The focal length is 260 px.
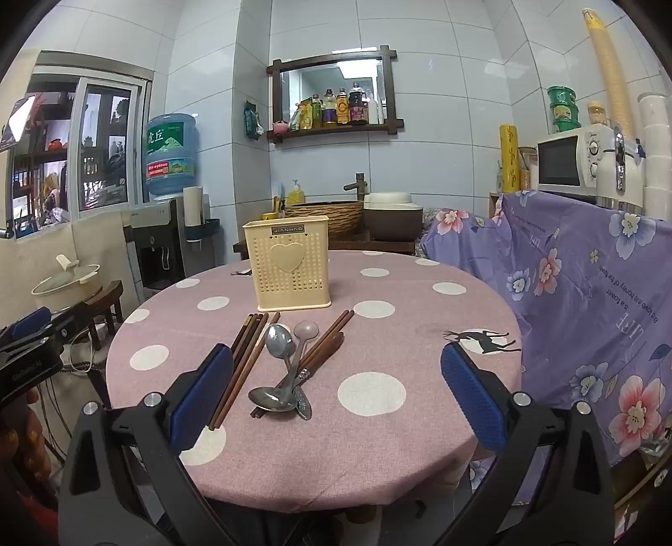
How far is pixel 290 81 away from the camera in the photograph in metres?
1.25

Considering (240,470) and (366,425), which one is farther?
(366,425)

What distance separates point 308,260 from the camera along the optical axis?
42.5 centimetres

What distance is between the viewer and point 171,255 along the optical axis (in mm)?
956

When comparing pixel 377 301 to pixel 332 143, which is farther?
pixel 332 143

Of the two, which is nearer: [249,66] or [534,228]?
[534,228]

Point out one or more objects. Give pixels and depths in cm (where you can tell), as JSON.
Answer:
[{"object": "purple floral cover", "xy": [588, 303]}, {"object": "round table", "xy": [420, 441], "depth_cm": 17.8}, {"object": "pale pink spoon", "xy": [307, 330], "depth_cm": 35.8}, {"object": "cream utensil holder", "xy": [288, 265], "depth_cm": 42.3}]

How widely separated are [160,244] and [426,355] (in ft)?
3.67

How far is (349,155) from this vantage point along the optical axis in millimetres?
1330

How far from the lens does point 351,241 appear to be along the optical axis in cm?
100.0

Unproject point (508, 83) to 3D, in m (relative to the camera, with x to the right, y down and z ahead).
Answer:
(1.018, -1.109, 0.955)

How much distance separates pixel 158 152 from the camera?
84.9 centimetres

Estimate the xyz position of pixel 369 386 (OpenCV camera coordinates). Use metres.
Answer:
(0.036, 0.124, 0.256)

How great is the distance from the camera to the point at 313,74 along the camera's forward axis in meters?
1.21

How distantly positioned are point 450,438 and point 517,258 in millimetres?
972

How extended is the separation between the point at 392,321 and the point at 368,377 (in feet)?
0.46

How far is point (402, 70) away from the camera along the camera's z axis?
3.629 feet

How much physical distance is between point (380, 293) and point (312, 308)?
0.458 ft
